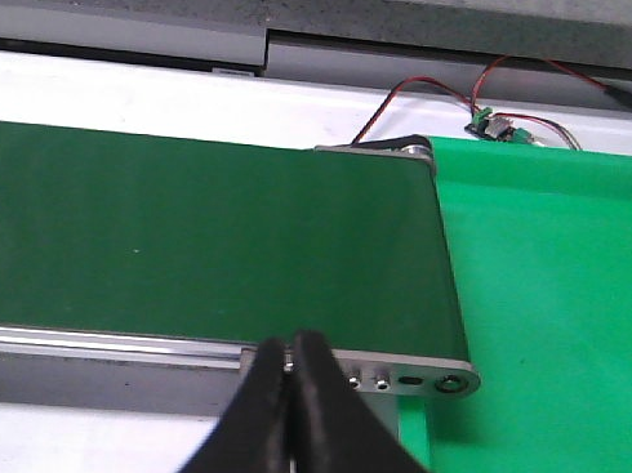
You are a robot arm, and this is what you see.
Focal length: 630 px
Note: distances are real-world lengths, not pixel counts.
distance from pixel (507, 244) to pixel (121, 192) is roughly 26.8 cm
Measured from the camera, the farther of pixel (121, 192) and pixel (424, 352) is pixel (121, 192).
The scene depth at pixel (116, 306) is 30.2 cm.
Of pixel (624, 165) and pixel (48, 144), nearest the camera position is pixel (48, 144).
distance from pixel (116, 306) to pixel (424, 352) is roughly 14.8 cm
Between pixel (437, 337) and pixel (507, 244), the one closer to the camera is pixel (437, 337).
